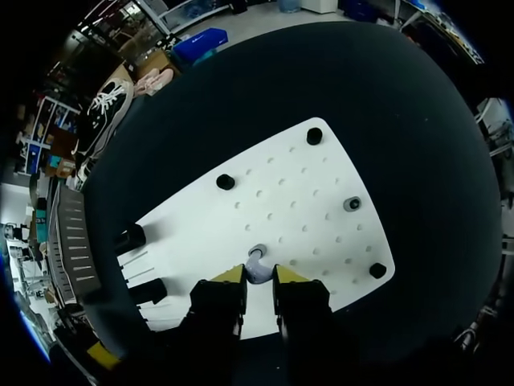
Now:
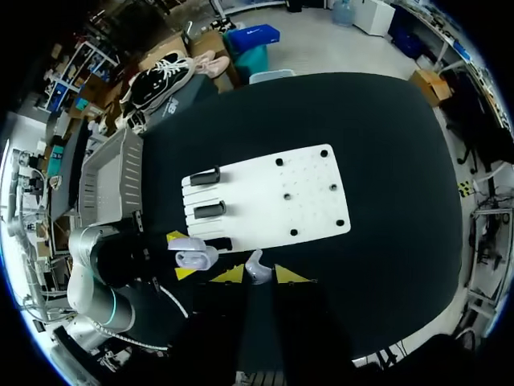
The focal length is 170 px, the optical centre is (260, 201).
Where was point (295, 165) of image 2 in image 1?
[262, 178]
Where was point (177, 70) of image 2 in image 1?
[114, 99]
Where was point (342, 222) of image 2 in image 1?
[380, 267]
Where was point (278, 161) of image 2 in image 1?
[222, 180]
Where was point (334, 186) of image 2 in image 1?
[355, 201]
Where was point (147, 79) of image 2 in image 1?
[88, 120]
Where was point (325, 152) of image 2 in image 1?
[317, 132]
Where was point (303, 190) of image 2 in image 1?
[288, 229]
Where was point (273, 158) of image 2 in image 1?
[213, 176]
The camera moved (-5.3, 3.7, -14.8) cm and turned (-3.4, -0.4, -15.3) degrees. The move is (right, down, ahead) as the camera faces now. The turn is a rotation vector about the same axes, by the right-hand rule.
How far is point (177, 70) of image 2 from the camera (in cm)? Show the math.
In image 1: (114, 99)
Lens distortion: too large to triangulate
Estimated depth ≈ 44.4 cm
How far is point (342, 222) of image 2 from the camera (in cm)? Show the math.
In image 1: (380, 267)
Lens distortion: too large to triangulate
Estimated depth ≈ 25.9 cm
